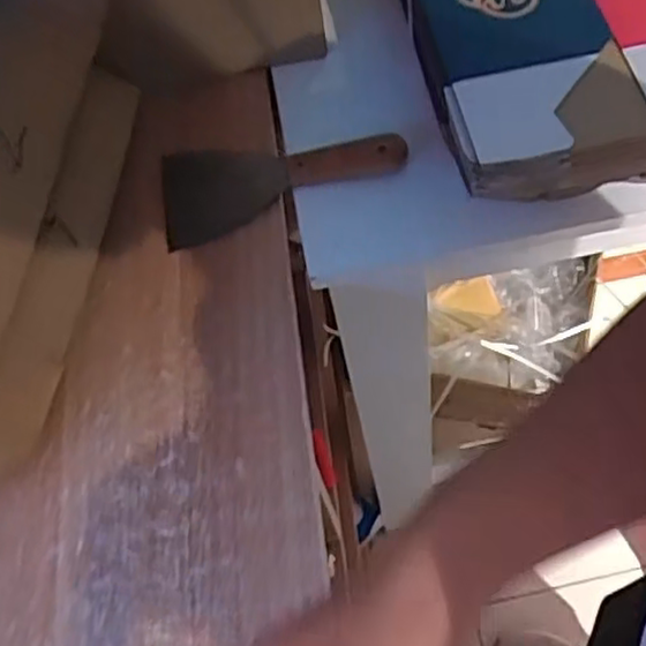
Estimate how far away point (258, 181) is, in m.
0.608
